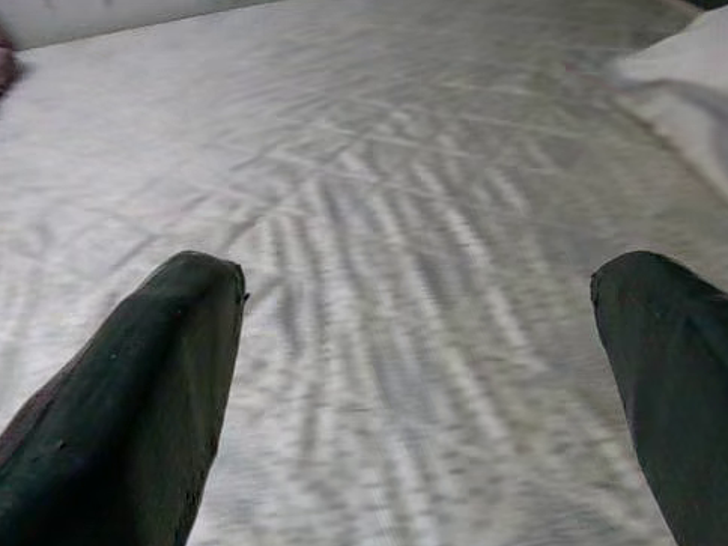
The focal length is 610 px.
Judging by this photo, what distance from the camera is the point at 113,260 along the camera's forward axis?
70.7 centimetres

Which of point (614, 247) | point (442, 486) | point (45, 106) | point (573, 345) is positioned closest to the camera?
point (442, 486)

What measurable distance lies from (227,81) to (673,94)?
0.695 metres

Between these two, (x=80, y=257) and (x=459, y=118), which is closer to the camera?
(x=80, y=257)

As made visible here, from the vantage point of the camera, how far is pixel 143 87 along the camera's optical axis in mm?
1060

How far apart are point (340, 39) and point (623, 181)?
2.058ft

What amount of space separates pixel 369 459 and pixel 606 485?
173 mm

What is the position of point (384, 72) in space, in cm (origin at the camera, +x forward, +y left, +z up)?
(98.2, -3.4, 32.8)

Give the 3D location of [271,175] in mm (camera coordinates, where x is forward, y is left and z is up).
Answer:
(796, 120, 128)

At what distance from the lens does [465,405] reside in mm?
503

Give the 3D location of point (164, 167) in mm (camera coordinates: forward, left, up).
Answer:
(845, 276, 147)

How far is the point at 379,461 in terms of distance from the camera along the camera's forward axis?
47.8 centimetres

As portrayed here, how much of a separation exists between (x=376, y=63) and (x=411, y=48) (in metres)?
0.078

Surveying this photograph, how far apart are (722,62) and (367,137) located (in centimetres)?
43.1

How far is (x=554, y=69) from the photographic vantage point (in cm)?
91.8

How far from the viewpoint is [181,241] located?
0.717 m

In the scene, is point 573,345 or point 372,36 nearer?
point 573,345

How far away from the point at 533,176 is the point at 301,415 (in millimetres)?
402

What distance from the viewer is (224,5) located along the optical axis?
4.352 ft

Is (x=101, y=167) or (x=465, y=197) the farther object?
(x=101, y=167)

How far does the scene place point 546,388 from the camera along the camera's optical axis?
504mm

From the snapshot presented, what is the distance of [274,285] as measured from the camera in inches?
25.12

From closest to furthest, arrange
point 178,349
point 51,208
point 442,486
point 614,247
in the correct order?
point 178,349, point 442,486, point 614,247, point 51,208
